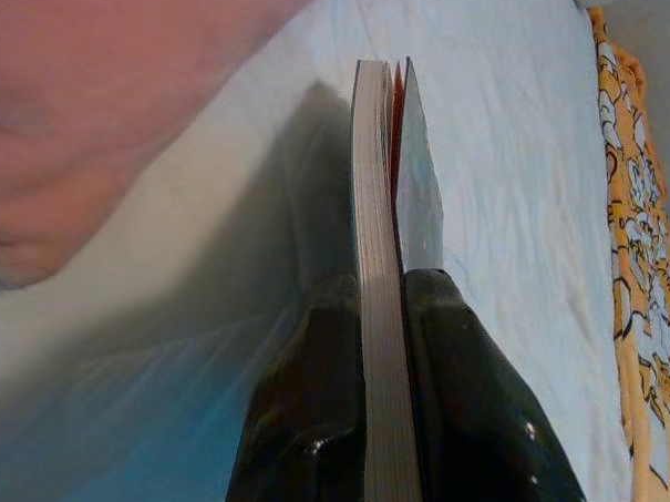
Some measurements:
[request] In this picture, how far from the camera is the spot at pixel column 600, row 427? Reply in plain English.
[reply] About 44.9 centimeters.
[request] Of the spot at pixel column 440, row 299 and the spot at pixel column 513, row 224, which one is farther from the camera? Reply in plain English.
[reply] The spot at pixel column 513, row 224, it's more distant.
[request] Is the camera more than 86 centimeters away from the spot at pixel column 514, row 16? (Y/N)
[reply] N
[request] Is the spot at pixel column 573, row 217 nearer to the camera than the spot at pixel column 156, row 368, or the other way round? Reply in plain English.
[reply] Pretty sure it's the spot at pixel column 156, row 368.
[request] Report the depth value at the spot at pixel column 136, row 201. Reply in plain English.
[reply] Depth: 12.2 centimeters.
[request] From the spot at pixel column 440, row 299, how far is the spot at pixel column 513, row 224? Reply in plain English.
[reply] The distance is about 31.4 centimeters.
